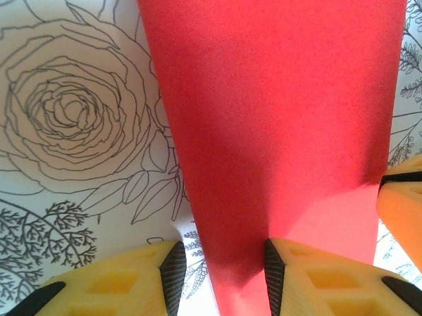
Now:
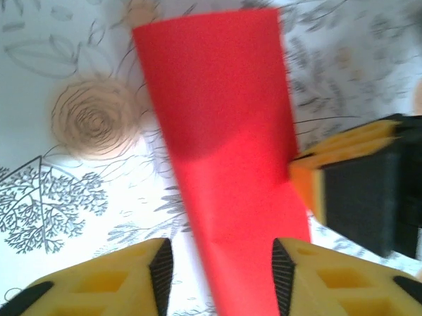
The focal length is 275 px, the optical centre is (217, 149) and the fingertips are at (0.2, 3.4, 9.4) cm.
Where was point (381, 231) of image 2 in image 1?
out of view
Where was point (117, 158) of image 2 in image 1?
[113, 176]
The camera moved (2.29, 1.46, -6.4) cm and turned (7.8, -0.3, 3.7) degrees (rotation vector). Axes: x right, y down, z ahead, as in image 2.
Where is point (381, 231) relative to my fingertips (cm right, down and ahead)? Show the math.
Same point in image 1: out of view, so can't triangulate
Depth ~ 13.4 cm
Right of the camera ~ 8.1 cm
Down from the camera ~ 4.1 cm
Offset = (right, down, depth) - fingertips = (8.1, 4.1, 13.4) - (0.2, 3.4, 9.4) = (7.9, 0.7, 4.0) cm
Between the fingers? no
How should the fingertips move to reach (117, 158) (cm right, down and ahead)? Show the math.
Same point in image 1: (113, 176)
Lens distortion: small
Corrected for the turn = (113, 176) rotated by (-7.8, 0.3, -3.7) degrees = (115, 221)
Disparity in y = 221 - 158 = 63 px
Pixels from centre = 221 - 149 = 72 px
Depth = (focal length * move down - pixels from centre * move ahead) / disparity = (275 * 1.46 - 72 * (-6.4)) / 63 = (401.5 - (-460.8)) / 63 = 862.3 / 63 = 13.7 cm
Right of the camera = (x - centre x) * depth / focal length = (117 - 217) * 13.7 / 275 = -5.0 cm
Down from the camera = (y - centre y) * depth / focal length = (158 - 149) * 13.7 / 275 = 0.4 cm
Offset = (right, down, depth) - fingertips = (-5.0, 0.4, 13.7) - (0.2, 3.4, 9.4) = (-5.2, -3.0, 4.3) cm
Between the fingers? no
